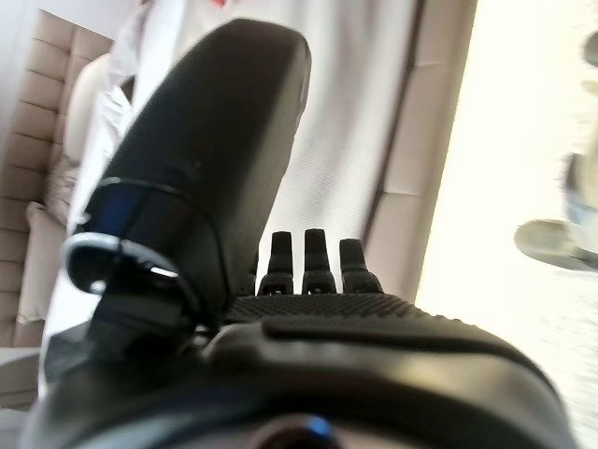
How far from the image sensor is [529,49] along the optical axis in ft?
1.930

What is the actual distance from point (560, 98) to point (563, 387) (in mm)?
523

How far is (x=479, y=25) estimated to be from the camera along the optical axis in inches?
25.78

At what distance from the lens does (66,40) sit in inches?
73.24

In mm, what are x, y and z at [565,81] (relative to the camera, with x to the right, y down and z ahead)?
(552, -268, 535)

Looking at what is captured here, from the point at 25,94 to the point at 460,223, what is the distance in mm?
2391

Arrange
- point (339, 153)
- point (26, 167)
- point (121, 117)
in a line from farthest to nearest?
point (26, 167) > point (121, 117) > point (339, 153)

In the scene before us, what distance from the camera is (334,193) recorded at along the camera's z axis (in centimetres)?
45.2

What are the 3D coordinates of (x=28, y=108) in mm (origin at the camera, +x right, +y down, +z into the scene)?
(-1540, -711, 1769)

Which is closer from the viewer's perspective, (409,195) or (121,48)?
(409,195)

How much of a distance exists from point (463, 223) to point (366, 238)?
0.295m

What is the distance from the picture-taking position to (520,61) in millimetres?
596

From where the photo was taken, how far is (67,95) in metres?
1.895

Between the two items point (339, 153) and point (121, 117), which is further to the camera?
point (121, 117)

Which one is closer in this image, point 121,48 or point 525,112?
point 525,112

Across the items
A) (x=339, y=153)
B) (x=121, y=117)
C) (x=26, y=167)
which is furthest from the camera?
(x=26, y=167)

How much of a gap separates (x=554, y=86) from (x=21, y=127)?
2456mm

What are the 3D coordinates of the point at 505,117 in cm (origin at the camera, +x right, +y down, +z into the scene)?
(48.2, -22.1, 60.2)

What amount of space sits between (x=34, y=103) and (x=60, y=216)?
29.11 inches

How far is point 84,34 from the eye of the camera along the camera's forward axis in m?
1.911

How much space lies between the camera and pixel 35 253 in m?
1.767

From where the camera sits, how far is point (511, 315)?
0.539m

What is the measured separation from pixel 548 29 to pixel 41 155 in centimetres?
242.1
